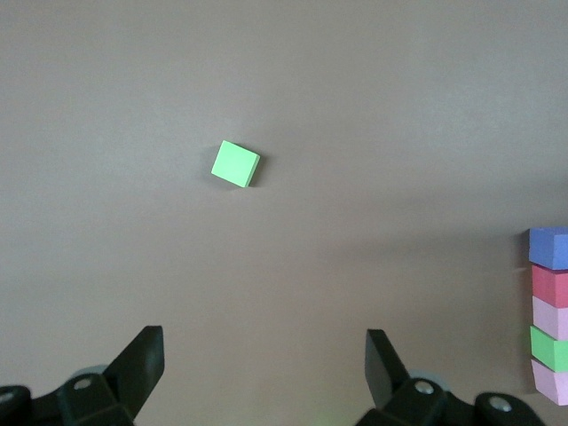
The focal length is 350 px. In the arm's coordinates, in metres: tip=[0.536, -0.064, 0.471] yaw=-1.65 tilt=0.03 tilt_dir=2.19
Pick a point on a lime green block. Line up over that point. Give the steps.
Lime green block: at (235, 163)
Going straight down, the gripper lands at: (288, 222)
Gap right in the image ≈ -0.083 m
Gap up in the image ≈ 0.107 m
Image right, in the arm's axes = (cos(yaw), sin(yaw)) = (cos(-1.65), sin(-1.65)) = (-0.079, -0.997)
Image up, in the arm's axes = (-sin(yaw), cos(yaw)) = (0.997, -0.079)
Move = gap right * image right + gap up * image up = -0.083 * (-0.079, -0.997) + 0.107 * (0.997, -0.079) = (0.113, 0.074) m
Goal = tip + move = (0.536, -0.064) + (0.113, 0.074) = (0.649, 0.010) m
Length of the move = sqrt(0.113^2 + 0.074^2) = 0.135 m
Lined up before moving (within 0.02 m)? 0.135 >= 0.02, so no
